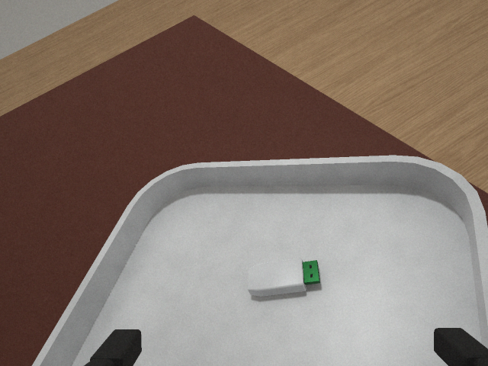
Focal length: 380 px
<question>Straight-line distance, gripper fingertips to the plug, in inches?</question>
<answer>About 3.9 inches from the plug.</answer>
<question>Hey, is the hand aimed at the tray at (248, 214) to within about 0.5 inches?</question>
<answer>No</answer>
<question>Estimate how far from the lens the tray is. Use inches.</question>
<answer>Close to 11.0 inches.</answer>
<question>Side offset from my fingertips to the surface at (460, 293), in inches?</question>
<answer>Should be 3.8 inches to the right.</answer>
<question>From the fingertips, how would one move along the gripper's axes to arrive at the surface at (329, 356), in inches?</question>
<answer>The move is 1.1 inches to the right, 1.5 inches down and 2.6 inches forward.</answer>
